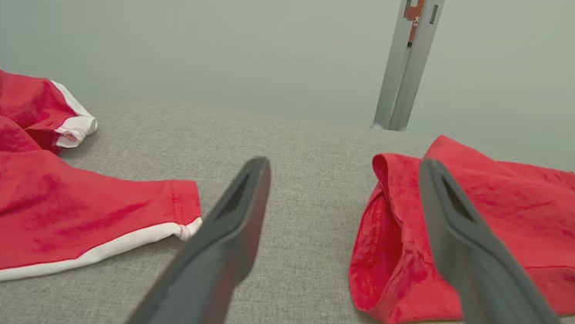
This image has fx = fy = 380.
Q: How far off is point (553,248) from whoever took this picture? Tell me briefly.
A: The camera is separated from point (553,248) by 25.7 cm.
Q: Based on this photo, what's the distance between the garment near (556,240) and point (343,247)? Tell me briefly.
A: The distance of the garment near (556,240) from point (343,247) is about 16.2 cm.
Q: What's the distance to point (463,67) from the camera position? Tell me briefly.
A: Along the camera's viewing axis, point (463,67) is 72.5 cm out.
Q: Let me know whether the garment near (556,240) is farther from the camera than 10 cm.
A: Yes.
